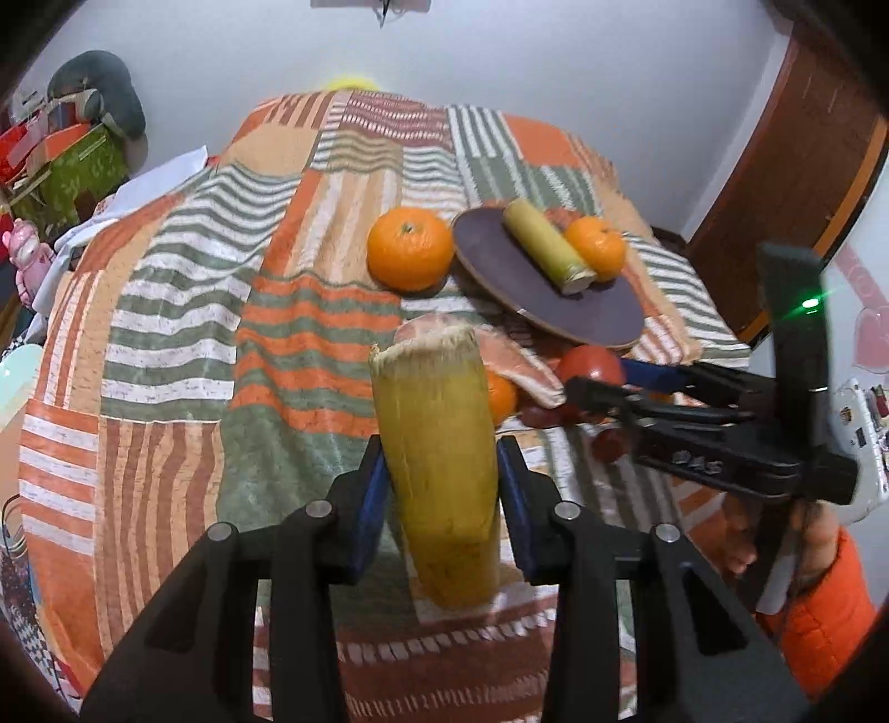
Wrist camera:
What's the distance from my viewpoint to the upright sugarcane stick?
It's roughly 92 millimeters from the lens.
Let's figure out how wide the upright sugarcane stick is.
32 millimeters wide.
